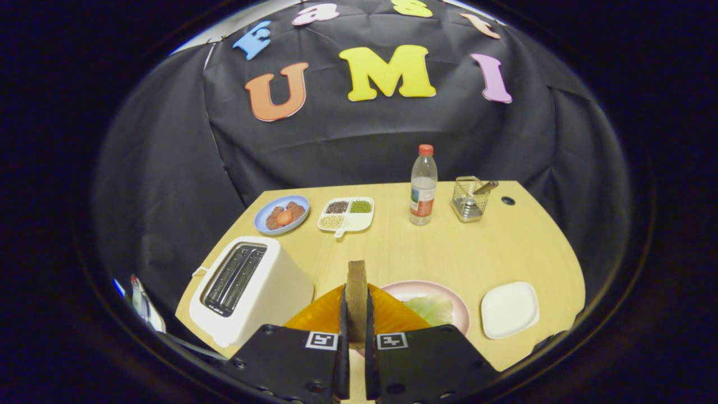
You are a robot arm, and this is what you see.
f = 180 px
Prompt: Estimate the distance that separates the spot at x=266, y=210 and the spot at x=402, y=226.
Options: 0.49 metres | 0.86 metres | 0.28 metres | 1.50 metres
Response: 0.49 metres

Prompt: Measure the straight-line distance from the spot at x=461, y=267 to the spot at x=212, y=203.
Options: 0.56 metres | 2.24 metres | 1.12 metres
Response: 1.12 metres

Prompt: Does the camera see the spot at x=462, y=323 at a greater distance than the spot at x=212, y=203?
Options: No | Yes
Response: No

